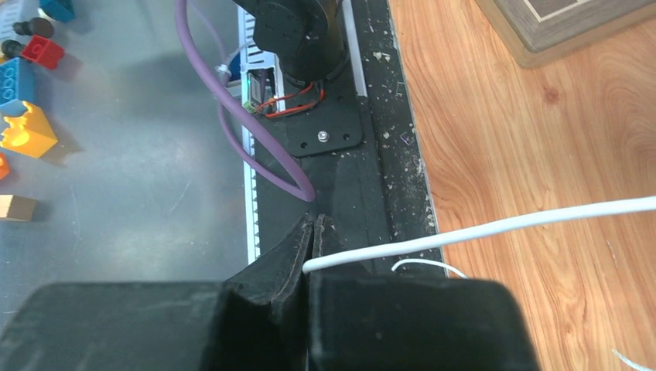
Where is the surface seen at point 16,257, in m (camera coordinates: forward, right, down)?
(0.360, -0.337, 0.081)

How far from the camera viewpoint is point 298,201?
0.987 ft

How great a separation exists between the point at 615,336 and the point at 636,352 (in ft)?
0.04

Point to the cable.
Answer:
(480, 229)

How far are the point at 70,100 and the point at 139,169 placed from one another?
15.5 cm

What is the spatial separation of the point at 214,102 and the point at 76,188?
7.28 inches

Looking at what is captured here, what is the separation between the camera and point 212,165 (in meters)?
0.34

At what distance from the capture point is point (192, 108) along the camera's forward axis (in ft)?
1.18

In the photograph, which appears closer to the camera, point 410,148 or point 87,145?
point 410,148

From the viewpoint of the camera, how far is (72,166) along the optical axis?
1.235 feet

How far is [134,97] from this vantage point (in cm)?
38.3

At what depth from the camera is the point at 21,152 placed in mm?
373

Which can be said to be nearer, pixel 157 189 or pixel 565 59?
pixel 565 59

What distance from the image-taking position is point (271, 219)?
11.87 inches

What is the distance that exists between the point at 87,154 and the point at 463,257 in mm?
409

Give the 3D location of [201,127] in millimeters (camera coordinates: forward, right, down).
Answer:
(350, -130, -60)

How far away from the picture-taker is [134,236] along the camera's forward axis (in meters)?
0.33

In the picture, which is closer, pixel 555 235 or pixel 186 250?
pixel 555 235
